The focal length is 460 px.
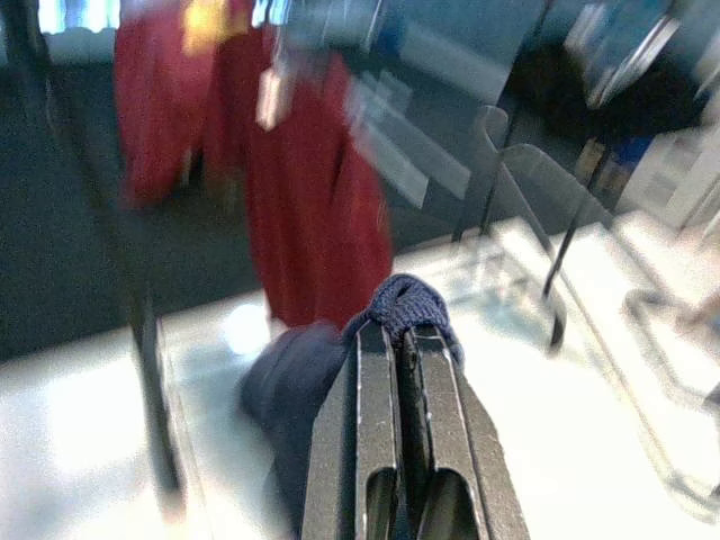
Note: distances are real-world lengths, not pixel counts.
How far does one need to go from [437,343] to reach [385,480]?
3.0 centimetres

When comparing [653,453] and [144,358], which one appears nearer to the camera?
[144,358]

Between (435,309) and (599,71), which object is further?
(599,71)

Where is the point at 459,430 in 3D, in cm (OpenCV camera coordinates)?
(1.5, 2.6, 7.2)

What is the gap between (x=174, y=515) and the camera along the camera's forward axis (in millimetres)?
859

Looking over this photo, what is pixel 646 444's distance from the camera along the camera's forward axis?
1108 millimetres

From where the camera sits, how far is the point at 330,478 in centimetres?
6.8

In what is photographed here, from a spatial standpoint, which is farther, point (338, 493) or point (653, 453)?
point (653, 453)

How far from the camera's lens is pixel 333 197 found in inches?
21.69

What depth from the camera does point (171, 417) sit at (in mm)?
1043

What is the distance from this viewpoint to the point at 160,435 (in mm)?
855

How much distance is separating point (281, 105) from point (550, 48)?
2.309ft

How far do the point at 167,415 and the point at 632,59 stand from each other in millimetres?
1112

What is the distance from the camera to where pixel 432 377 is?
81 millimetres

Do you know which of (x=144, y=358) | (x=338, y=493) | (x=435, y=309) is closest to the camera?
(x=338, y=493)

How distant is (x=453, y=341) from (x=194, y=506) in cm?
101.2

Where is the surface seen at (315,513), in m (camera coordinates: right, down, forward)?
(-0.007, 0.036, 0.065)

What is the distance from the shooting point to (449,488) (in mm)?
67

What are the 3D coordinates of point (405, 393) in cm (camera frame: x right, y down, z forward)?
(0.7, 2.4, 8.4)

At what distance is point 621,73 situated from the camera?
836mm

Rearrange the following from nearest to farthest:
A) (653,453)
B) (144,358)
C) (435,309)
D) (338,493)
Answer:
1. (338,493)
2. (435,309)
3. (144,358)
4. (653,453)

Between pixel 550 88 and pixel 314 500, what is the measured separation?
1.022 m
